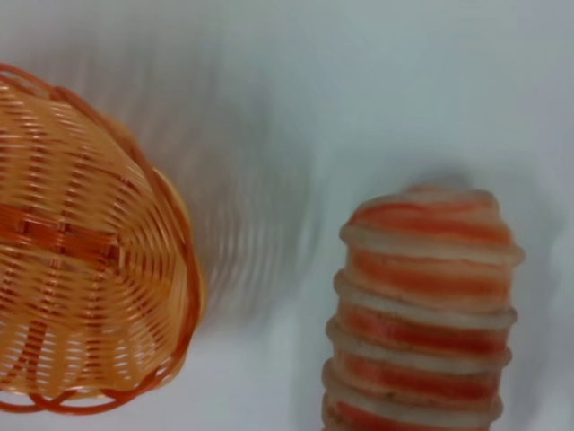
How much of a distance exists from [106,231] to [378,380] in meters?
0.13

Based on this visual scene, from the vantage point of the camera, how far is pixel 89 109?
18.6 centimetres

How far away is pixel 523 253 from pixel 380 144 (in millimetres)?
67

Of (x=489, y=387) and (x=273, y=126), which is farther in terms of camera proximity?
(x=273, y=126)

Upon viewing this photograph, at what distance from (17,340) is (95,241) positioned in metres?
0.06

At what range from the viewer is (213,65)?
0.23 m

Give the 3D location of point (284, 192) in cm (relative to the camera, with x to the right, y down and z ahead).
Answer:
(-0.3, -1.0, 22.7)

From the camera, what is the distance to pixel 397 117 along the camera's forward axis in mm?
212

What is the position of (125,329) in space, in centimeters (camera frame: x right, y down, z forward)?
(-7.2, 4.8, 23.4)

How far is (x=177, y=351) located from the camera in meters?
0.20

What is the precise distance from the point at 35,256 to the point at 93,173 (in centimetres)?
4.8

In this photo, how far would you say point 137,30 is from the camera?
0.24 m

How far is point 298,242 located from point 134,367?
82mm

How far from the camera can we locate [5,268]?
24.8 cm

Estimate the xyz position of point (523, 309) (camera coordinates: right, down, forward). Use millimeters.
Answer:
(86, 35, 205)

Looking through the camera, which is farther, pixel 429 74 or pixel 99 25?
pixel 99 25

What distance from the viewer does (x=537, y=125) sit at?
0.654 feet

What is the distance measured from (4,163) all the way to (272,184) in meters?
0.12

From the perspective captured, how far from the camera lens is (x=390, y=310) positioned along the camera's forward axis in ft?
0.59

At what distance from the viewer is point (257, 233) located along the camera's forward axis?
0.760ft
